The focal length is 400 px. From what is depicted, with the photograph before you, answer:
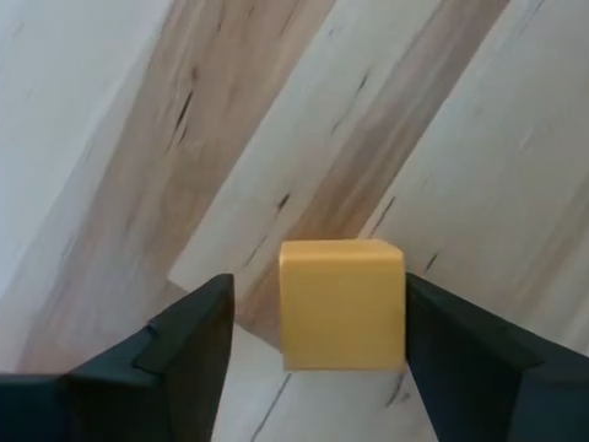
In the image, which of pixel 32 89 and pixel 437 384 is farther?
pixel 32 89

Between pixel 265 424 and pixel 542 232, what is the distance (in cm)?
10.7

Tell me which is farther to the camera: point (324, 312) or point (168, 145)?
point (168, 145)

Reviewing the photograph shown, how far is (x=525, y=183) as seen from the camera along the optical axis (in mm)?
124

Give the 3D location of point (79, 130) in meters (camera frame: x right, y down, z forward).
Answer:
(-0.070, -0.029, 0.126)

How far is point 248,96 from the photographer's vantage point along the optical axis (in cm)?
12.4

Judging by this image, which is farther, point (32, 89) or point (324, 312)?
point (32, 89)

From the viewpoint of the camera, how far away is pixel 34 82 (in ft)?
0.411

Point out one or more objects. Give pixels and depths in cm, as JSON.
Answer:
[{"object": "orange cube", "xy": [341, 302], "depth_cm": 9.9}]

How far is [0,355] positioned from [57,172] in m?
0.065

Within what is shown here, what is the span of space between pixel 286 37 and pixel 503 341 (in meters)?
0.102

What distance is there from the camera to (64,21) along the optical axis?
124mm

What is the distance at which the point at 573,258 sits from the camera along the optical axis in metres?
0.125

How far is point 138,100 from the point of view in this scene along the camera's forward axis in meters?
0.125

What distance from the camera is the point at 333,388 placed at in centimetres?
12.8

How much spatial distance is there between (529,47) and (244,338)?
0.413ft

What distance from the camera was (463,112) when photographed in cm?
12.3

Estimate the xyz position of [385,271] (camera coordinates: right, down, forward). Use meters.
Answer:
(0.022, 0.012, 0.098)
